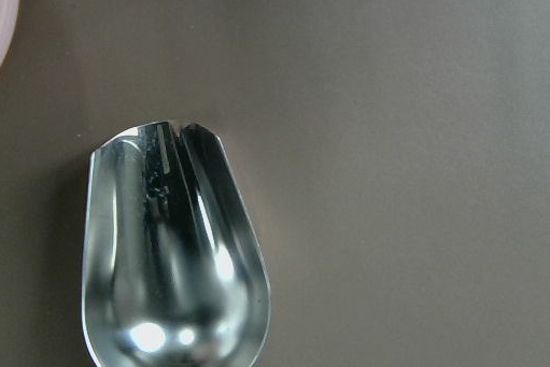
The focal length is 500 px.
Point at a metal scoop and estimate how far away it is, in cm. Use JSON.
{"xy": [175, 295], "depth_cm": 26.7}
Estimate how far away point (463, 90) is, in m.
0.290
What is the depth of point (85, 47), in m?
0.280
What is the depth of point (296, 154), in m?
0.289
